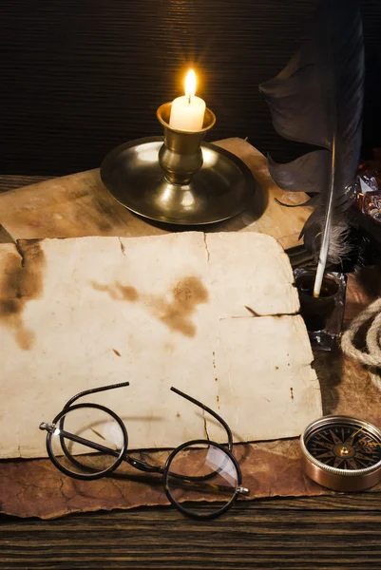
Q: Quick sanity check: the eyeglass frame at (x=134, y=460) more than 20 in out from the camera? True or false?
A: True
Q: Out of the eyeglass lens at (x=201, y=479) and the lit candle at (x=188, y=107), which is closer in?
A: The eyeglass lens
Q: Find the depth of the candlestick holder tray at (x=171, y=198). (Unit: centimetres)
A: 94.4 cm
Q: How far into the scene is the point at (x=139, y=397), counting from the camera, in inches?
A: 30.7 in
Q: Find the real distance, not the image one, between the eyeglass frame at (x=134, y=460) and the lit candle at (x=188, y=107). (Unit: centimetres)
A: 28.6 cm
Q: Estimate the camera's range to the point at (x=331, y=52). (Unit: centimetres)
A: 83.2 cm
